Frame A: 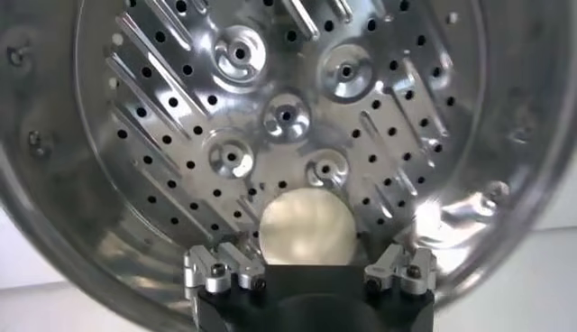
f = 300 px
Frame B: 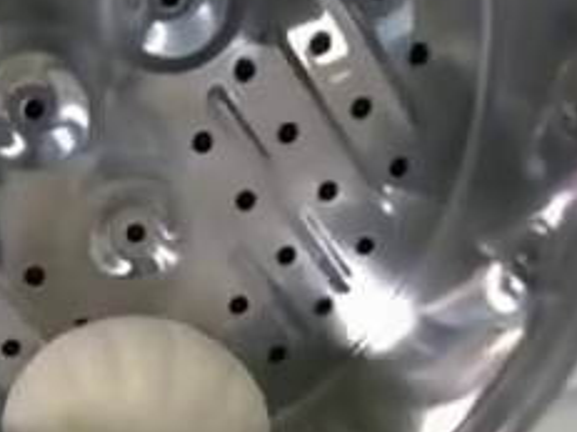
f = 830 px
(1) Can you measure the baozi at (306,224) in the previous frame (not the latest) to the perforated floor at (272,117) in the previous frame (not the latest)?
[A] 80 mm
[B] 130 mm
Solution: A
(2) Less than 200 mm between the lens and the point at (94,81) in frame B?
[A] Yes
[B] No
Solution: B
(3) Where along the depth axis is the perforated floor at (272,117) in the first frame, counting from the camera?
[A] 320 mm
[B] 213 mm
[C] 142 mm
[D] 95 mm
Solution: B
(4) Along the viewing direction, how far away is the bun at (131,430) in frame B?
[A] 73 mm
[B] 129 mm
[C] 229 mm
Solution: C
